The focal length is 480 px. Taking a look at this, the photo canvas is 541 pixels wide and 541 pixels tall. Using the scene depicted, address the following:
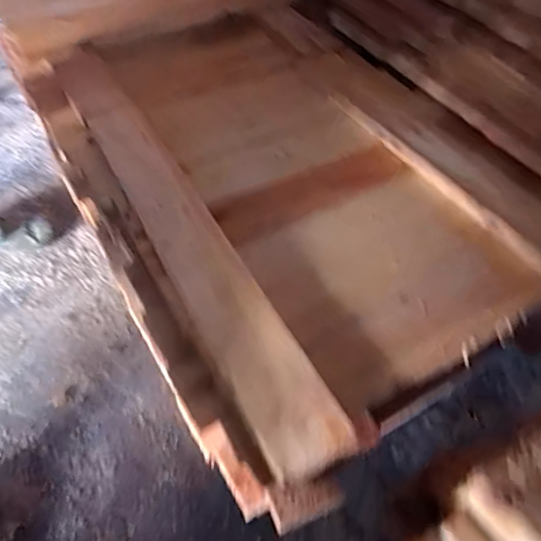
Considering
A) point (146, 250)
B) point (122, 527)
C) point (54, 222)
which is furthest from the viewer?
point (54, 222)

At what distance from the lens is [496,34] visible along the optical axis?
0.60m

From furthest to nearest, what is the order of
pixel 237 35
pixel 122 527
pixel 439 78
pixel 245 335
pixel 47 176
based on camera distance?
pixel 47 176, pixel 237 35, pixel 439 78, pixel 122 527, pixel 245 335

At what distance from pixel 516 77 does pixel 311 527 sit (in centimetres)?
64.6

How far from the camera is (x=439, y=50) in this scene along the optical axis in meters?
0.68

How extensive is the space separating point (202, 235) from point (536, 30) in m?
0.46

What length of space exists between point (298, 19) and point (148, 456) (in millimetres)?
745

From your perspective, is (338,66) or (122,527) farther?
(338,66)

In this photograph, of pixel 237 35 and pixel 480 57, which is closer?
pixel 480 57

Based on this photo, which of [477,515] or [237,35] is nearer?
[477,515]

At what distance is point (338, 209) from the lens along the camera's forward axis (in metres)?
0.56

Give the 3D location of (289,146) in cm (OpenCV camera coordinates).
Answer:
(2.6, -16.8, 64.5)

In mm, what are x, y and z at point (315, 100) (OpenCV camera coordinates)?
(66, -249, 697)

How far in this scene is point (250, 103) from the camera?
0.70 metres

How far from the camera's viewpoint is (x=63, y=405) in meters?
0.72

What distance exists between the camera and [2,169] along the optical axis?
103.5 centimetres

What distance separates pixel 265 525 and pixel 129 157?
1.679ft

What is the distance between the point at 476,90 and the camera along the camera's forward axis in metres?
0.65

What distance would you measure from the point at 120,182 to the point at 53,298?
367mm

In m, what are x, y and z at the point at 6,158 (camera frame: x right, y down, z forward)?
(-0.582, -0.247, 1.051)

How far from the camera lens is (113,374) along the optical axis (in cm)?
75.2

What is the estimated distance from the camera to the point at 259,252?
0.51 m

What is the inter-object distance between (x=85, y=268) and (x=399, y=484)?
63.8cm
